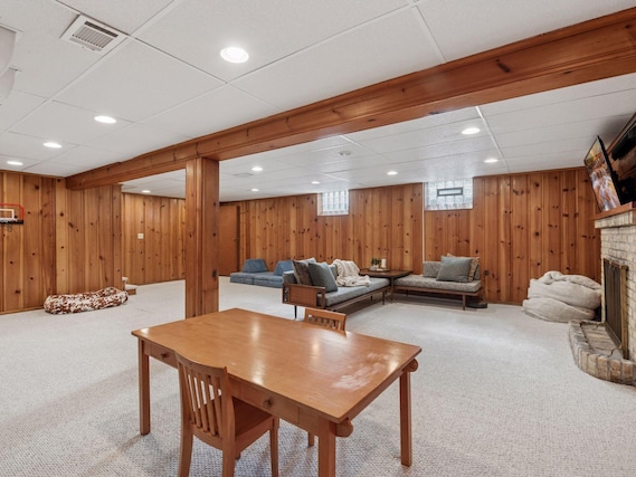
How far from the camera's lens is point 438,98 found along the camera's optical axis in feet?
6.56

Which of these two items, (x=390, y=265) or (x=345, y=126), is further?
(x=390, y=265)

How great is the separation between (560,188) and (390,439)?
5.30 meters

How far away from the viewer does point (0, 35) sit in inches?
61.6

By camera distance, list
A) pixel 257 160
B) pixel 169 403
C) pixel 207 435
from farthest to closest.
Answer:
pixel 257 160 > pixel 169 403 > pixel 207 435

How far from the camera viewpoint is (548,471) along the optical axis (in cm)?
180

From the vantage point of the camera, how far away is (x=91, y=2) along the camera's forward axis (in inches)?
55.3

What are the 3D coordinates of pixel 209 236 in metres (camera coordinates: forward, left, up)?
(3.46, 1.16, 0.02)

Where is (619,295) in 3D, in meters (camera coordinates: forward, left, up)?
(3.27, -2.95, -0.56)

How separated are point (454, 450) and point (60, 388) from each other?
10.0 feet

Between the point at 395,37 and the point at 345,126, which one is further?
the point at 345,126

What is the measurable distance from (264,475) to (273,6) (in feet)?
7.67

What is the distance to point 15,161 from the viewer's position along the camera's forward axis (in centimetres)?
445

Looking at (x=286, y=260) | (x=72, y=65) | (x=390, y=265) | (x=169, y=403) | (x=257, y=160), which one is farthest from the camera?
(x=286, y=260)

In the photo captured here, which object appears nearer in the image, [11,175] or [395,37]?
[395,37]

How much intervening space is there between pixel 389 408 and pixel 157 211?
8.05 metres

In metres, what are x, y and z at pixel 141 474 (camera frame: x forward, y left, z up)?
(1.73, 0.95, -1.27)

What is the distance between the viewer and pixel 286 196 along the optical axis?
8.72 meters

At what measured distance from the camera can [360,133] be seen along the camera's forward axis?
3388 millimetres

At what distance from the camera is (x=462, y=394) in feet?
8.68

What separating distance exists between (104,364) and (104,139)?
233 centimetres

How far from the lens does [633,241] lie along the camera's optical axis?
2.84m

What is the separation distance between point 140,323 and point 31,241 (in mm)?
2675
